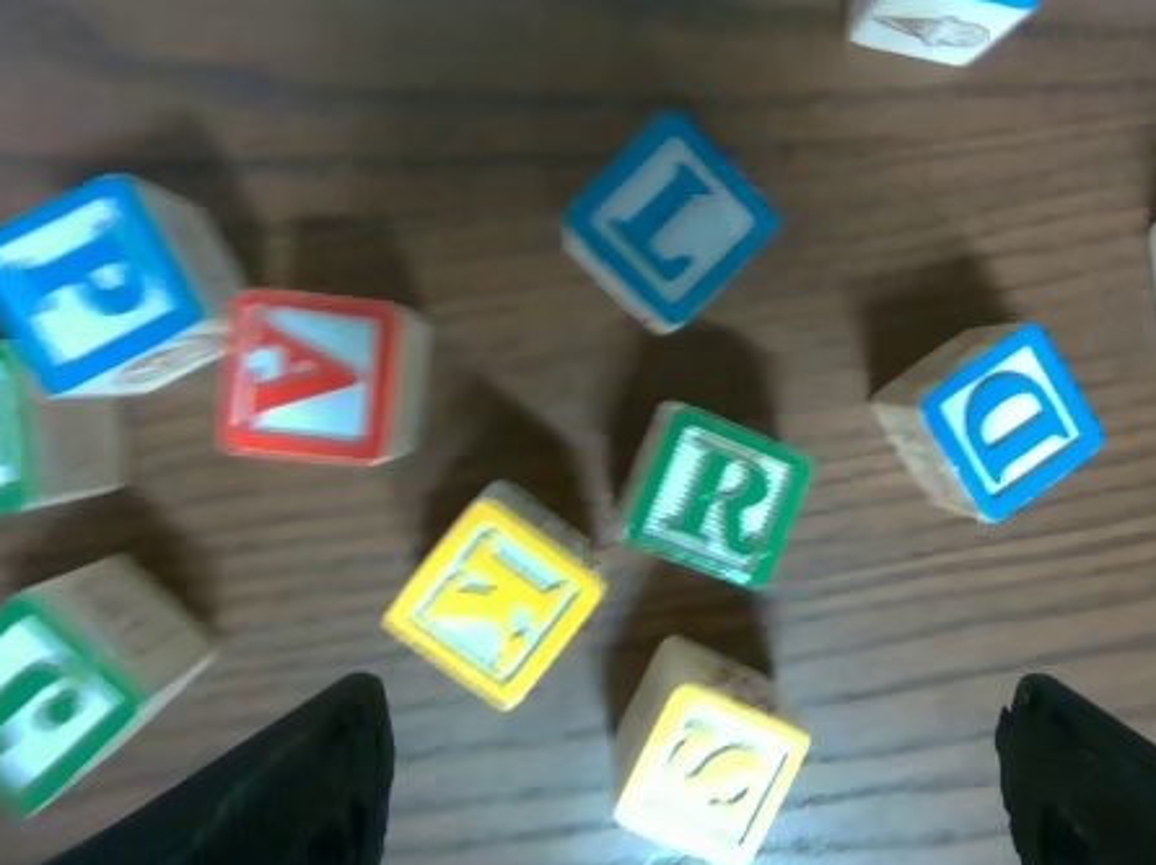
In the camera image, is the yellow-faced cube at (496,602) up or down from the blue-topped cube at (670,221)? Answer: down
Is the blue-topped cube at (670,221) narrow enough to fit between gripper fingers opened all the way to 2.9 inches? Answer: yes
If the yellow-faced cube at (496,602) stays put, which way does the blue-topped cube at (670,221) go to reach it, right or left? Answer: left
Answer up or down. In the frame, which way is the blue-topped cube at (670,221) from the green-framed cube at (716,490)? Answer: up
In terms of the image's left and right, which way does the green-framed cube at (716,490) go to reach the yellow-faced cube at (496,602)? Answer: left
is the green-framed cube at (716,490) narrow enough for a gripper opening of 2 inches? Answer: yes
